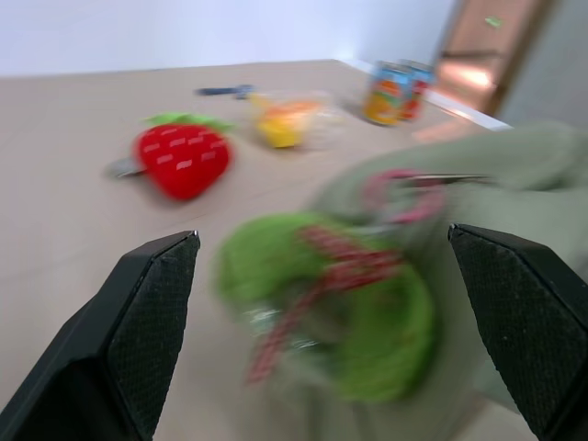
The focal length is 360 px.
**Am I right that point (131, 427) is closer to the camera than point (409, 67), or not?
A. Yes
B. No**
A

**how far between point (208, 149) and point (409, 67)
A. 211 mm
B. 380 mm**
B

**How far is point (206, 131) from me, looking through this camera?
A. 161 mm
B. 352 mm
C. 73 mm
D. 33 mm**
B

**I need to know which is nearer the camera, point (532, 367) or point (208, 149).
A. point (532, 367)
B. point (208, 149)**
A

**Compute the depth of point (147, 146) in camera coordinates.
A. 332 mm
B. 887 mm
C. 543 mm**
A

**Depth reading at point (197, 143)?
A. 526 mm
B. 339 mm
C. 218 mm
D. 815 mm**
B

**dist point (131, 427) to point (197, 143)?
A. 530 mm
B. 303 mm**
B

